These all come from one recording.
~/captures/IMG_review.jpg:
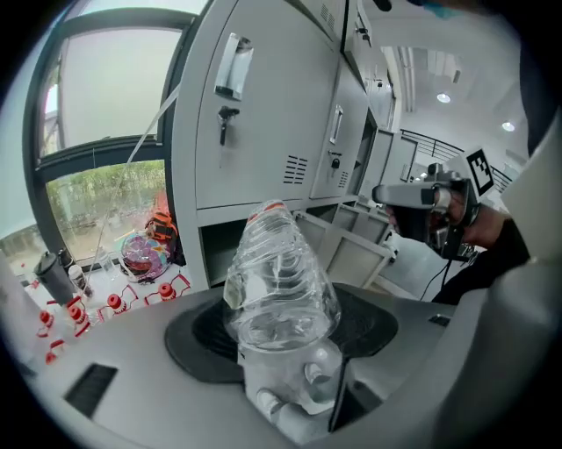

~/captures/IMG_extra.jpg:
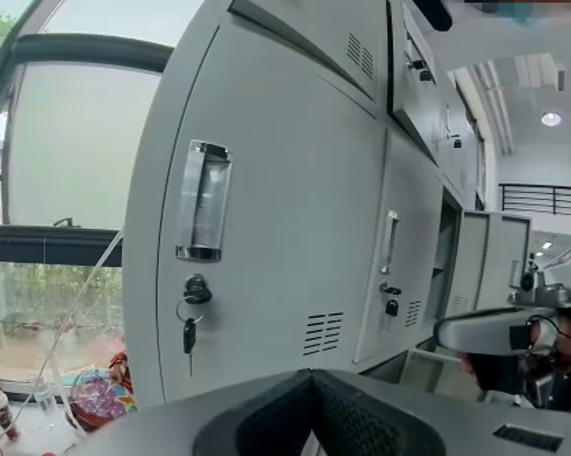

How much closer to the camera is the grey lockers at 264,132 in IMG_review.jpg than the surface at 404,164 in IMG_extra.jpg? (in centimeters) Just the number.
16.5

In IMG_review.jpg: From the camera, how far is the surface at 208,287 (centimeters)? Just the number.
26.4

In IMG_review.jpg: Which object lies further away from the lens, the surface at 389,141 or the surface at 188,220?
surface at 389,141

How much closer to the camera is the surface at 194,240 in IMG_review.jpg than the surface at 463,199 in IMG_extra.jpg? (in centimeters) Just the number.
40.6

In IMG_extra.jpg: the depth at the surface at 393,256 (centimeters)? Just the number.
34.3

